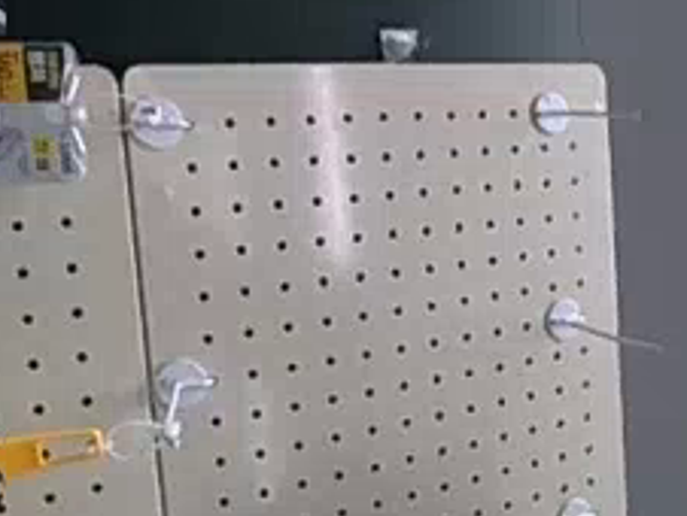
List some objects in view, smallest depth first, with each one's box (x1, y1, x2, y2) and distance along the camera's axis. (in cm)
- metal pegboard hook: [125, 97, 195, 149], 42.6 cm
- metal pegboard hook: [155, 358, 219, 449], 43.8 cm
- metal pegboard hook: [529, 91, 641, 137], 53.6 cm
- metal pegboard hook: [544, 297, 666, 352], 54.6 cm

